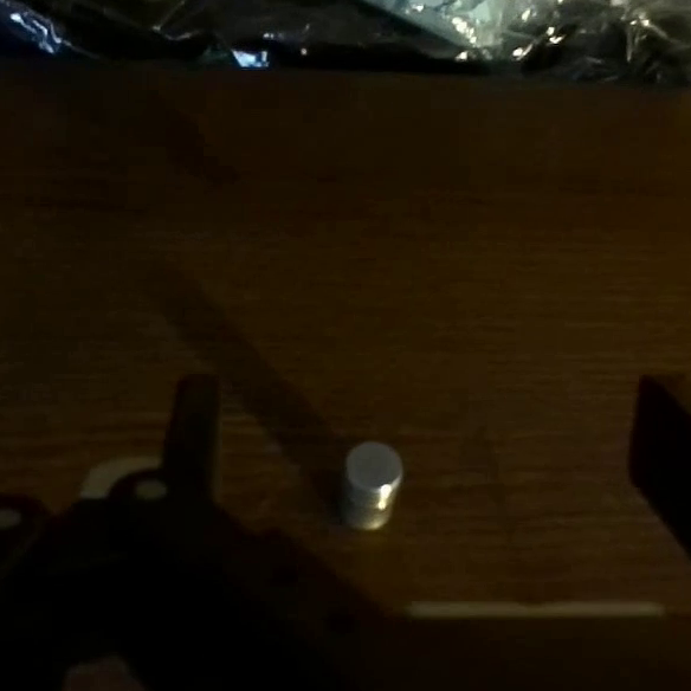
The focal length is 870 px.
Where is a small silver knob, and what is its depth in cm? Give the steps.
Location: (374, 482)
Edges: (341, 483), (398, 489)
Apparent span = sqrt((398 - 341)^2 + (489 - 483)^2) = 57 px
True span ≈ 1.2 cm
Depth = focal length * true span / apparent span = 870 * 1.2 / 57 = 18.3 cm
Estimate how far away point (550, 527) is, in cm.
18.7
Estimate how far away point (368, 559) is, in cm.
18.0
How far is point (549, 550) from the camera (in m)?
0.183
